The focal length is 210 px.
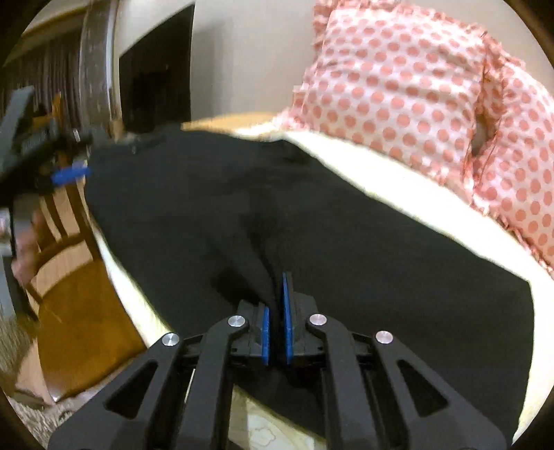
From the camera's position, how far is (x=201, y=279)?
126mm

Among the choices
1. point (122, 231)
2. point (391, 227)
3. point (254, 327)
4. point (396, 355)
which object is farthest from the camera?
point (391, 227)

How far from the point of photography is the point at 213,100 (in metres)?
0.817

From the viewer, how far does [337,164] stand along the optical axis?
0.315 m

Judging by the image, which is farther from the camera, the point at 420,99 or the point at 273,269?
the point at 420,99

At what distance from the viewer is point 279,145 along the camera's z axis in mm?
282

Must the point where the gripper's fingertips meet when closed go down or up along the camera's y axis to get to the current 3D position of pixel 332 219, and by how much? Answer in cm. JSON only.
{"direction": "up", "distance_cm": 4.0}

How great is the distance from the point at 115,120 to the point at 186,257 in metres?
2.234

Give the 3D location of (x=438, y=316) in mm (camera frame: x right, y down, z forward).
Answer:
(114, 64, 106)

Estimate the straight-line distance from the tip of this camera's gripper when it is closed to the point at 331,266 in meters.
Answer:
0.042

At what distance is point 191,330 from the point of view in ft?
0.327

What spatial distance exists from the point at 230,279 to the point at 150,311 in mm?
58

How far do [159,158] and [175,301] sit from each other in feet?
0.744

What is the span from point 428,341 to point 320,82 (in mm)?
513

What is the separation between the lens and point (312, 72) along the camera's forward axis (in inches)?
18.41

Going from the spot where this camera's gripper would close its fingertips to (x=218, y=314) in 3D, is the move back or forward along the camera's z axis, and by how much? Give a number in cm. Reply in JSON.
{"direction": "back", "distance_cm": 2.0}

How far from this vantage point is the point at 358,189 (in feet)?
0.744

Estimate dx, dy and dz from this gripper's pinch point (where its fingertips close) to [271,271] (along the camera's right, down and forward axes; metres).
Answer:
(-0.004, -0.006, 0.007)

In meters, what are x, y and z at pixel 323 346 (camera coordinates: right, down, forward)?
(0.017, 0.044, 0.065)

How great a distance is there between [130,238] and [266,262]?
115 mm

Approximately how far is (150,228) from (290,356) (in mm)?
149

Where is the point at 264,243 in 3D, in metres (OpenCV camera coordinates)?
(-0.009, 0.014, 0.156)

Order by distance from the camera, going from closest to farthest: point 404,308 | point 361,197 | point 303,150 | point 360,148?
point 404,308, point 361,197, point 303,150, point 360,148

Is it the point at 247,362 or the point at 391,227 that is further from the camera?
the point at 391,227

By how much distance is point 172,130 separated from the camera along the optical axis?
351 millimetres

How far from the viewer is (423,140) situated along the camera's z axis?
1.035 ft

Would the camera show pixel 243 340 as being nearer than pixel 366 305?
Yes
